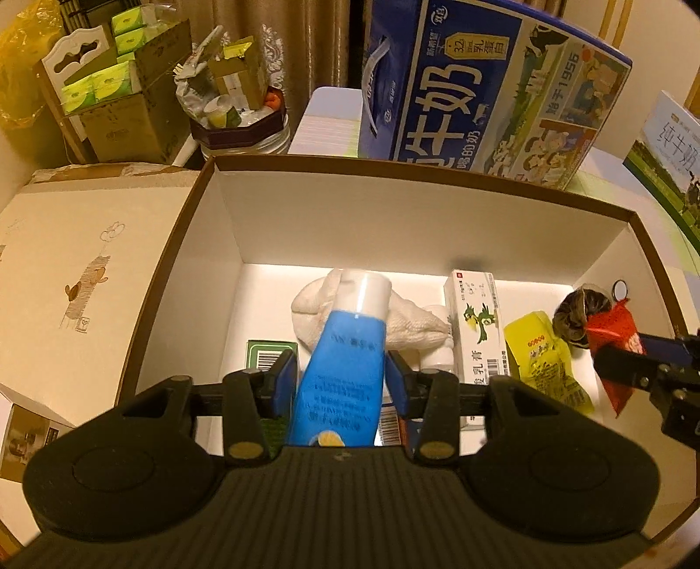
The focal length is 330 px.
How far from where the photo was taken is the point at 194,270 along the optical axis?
0.179m

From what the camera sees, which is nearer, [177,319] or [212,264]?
[177,319]

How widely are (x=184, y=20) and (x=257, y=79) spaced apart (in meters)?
0.410

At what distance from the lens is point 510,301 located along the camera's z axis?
275mm

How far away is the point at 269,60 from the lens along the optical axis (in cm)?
124.1

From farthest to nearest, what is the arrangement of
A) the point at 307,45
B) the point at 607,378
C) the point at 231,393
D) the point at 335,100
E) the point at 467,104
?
the point at 307,45
the point at 335,100
the point at 467,104
the point at 607,378
the point at 231,393

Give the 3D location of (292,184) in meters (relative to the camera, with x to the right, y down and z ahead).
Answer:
(-0.033, -0.060, 0.206)

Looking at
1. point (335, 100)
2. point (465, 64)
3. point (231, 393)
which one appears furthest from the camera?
point (335, 100)

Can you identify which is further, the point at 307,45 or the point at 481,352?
the point at 307,45

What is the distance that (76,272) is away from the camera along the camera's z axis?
23.52 inches

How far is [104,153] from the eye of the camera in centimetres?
78.1

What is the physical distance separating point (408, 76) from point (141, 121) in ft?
2.755

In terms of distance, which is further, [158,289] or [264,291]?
[264,291]

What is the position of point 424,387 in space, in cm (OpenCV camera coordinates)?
(2.8, 3.7, 10.3)

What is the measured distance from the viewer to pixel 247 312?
10.18 inches

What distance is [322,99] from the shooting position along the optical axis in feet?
1.503

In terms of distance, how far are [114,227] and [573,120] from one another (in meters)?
0.936

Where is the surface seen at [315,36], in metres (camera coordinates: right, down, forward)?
(-0.111, -1.001, 1.088)

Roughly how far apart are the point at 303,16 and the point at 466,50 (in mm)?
1273

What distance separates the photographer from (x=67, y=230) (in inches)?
26.50

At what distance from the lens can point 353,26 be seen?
3.512 ft

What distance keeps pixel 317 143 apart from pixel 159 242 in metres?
0.475

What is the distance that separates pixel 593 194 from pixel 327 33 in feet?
3.942
